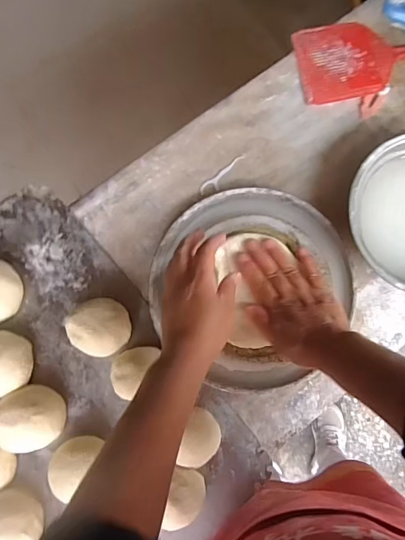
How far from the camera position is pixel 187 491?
0.439m

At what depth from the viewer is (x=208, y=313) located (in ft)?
1.335

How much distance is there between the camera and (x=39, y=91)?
1.444 meters

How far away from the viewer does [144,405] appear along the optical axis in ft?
1.224

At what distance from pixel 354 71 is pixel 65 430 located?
0.569 meters

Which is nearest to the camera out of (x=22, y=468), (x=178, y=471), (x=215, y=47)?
(x=178, y=471)

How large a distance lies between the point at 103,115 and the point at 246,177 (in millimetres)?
1070

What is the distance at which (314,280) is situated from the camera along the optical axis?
0.467 metres

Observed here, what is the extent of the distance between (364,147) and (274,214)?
154 millimetres

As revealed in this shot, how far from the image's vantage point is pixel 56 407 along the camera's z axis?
19.38 inches

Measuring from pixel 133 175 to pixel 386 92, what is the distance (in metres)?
0.345

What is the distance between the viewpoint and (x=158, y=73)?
56.61 inches

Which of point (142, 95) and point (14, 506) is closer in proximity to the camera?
point (14, 506)

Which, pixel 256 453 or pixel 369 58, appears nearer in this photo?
pixel 256 453

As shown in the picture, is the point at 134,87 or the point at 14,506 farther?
the point at 134,87

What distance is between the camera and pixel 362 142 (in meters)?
0.527

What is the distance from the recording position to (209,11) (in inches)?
58.36

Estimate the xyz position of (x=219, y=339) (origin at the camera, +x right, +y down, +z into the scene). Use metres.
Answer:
(0.020, 0.070, 0.411)

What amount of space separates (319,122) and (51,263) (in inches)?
14.90

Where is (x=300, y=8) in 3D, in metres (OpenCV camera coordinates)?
(0.336, -0.857, 1.397)

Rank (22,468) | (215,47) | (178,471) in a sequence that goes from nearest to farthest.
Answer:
(178,471) < (22,468) < (215,47)

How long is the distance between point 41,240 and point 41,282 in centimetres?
5.1

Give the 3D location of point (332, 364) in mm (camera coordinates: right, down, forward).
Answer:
(135, 98, 403)
